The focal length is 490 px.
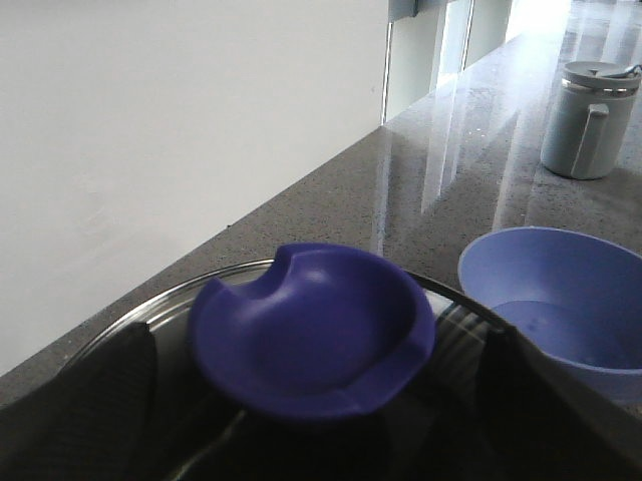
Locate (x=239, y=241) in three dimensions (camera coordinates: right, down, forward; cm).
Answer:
(-8.1, 2.0, 48.5)

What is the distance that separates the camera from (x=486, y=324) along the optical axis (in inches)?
7.27

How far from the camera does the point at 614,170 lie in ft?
2.077

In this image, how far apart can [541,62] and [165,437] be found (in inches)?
44.89

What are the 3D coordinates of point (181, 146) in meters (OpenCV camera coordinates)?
(-0.118, -0.062, 0.418)

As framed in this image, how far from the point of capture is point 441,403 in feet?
0.527

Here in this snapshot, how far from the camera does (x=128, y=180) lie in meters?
0.384

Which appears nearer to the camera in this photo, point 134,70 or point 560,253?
point 134,70

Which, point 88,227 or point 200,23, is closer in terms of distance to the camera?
point 88,227

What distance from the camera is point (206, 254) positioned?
46.6 cm

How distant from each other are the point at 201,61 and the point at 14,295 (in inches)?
8.77

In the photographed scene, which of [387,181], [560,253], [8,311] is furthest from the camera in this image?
[387,181]

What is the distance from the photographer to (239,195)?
1.665 feet

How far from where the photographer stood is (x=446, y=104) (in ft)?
2.778

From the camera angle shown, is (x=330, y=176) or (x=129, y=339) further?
(x=330, y=176)

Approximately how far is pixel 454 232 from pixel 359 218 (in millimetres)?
99

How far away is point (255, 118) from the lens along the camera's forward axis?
0.490 meters

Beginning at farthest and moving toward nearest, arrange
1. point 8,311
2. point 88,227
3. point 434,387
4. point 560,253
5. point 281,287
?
point 560,253, point 88,227, point 8,311, point 434,387, point 281,287

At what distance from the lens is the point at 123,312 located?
1.296ft

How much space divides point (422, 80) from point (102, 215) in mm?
1351

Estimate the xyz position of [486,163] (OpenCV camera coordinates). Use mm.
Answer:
(215, -74, 649)

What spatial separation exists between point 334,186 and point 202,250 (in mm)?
186

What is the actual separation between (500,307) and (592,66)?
381mm
